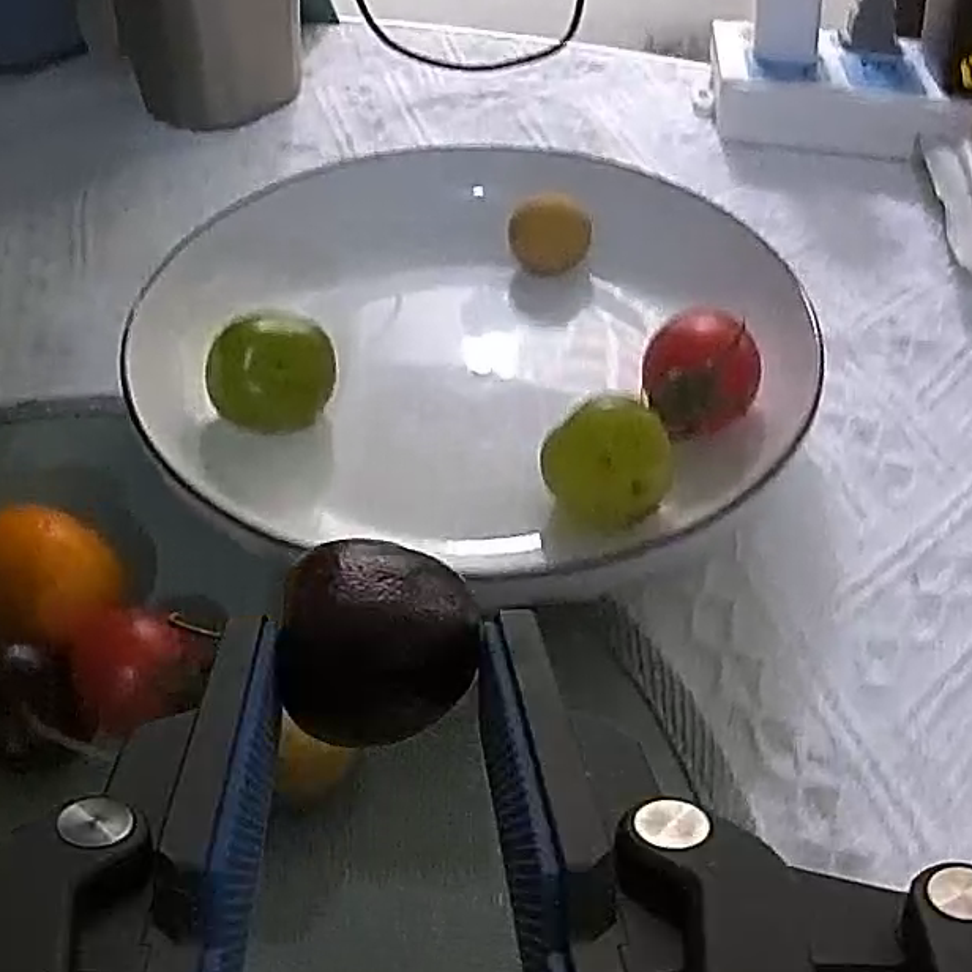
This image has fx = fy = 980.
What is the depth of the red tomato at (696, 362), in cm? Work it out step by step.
Physical span ≈ 2.9 cm
Opposite edges: (673, 316), (728, 425)
Apparent span = √((728 − 673)² + (425 − 316)²) = 122 px
Depth = focal length × physical span ÷ apparent span = 980 × 2.9 ÷ 122 = 23.3 cm
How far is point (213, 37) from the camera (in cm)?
37.2
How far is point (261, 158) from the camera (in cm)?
37.7
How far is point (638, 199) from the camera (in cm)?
28.8
